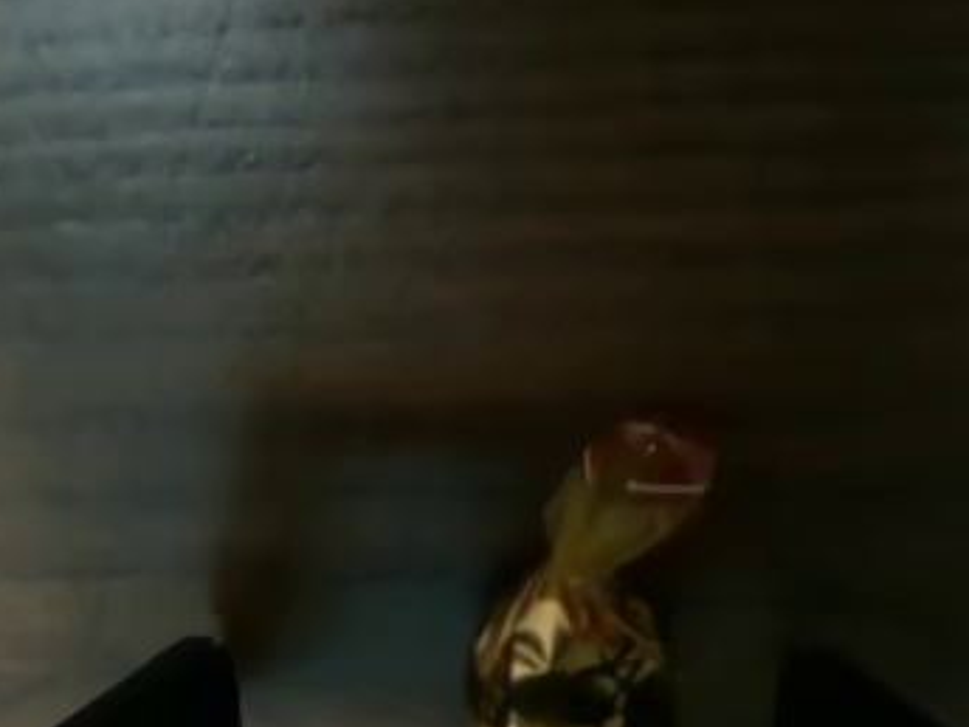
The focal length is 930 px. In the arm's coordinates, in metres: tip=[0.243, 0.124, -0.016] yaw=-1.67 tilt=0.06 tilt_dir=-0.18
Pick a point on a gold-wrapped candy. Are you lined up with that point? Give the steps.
Gold-wrapped candy: pixel (584, 666)
Spot straight below the gripper: (522, 647)
Error right in the image ≈ 0.006 m
Error up in the image ≈ 0.006 m (as if seen from straight overhead; perspective puts the point's pixel below the landing spot)
Image right, in the arm's axes = (cos(yaw), sin(yaw)) = (cos(-1.67), sin(-1.67)) = (-0.099, -0.995)
Image up, in the arm's axes = (-sin(yaw), cos(yaw)) = (0.995, -0.099)
Move = error right · image right + error up · image up = 0.006 · (-0.099, -0.995) + 0.006 · (0.995, -0.099) = (0.005, -0.007) m
New position = tip + move = (0.243, 0.124) + (0.005, -0.007) = (0.248, 0.117) m
Length of the move = √(0.005² + (-0.007)²) = 0.009 m
Lined up (within 0.02 m)? 0.009 < 0.02, so yes
